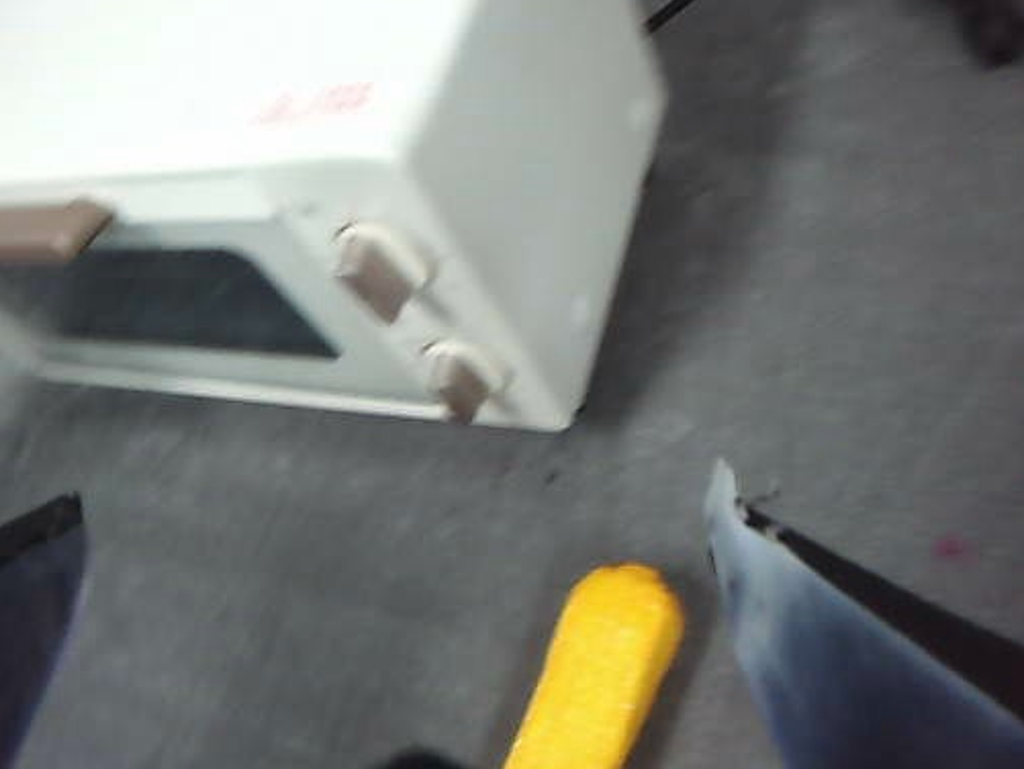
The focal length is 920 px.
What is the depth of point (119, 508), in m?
0.537
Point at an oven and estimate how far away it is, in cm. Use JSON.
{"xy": [268, 140], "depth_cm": 30.8}
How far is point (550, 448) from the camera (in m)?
0.435
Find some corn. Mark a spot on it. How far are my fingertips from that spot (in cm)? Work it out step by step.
Where the fingertips would meet: pixel (414, 561), depth ~ 12.3 cm
Corn: pixel (593, 702), depth ~ 32.7 cm
Forward = object depth - fingertip depth = 32.7 - 12.3 = 20.4 cm
Right of the fingertips ~ 6.5 cm
Down from the fingertips ~ 9.8 cm
Total distance = sqrt(forward**2 + right**2 + down**2) = sqrt(20.4**2 + 6.5**2 + 9.8**2) = 23.5 cm
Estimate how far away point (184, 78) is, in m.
0.358
